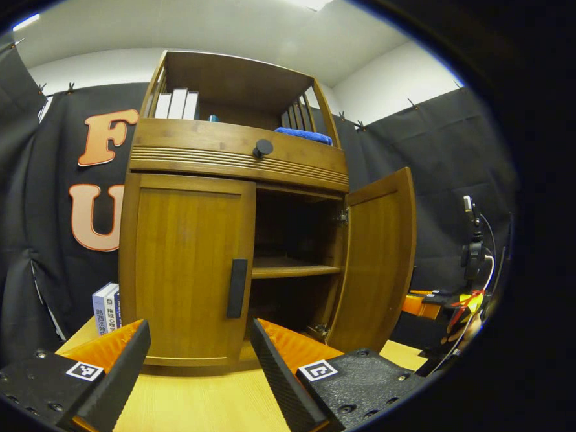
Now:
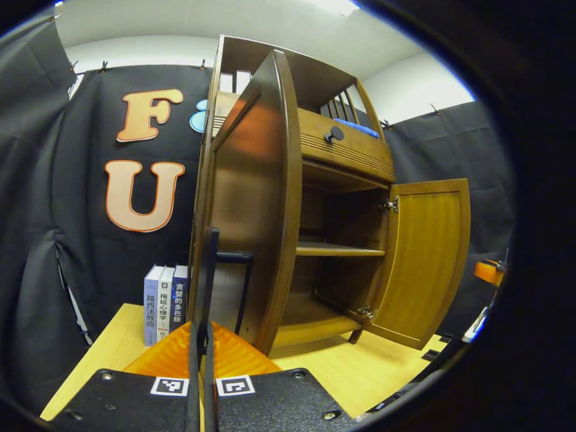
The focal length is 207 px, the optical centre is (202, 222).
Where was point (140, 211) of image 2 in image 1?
[100, 232]
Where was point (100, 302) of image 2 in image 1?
[76, 315]
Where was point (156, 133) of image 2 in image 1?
[113, 156]
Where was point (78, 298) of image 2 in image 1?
[55, 310]
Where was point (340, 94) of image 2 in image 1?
[298, 99]
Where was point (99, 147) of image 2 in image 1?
[64, 171]
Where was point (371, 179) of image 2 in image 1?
[316, 192]
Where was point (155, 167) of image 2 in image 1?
[111, 190]
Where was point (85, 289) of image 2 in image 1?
[62, 302]
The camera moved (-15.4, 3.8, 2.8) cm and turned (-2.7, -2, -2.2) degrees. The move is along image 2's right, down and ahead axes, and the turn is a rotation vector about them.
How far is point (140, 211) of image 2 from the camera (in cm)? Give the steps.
Match in image 1: (100, 232)
Lens distortion: too large to triangulate
Depth ≈ 77.8 cm
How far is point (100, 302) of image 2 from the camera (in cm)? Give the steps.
Match in image 1: (76, 315)
Lens distortion: too large to triangulate
Depth ≈ 82.3 cm
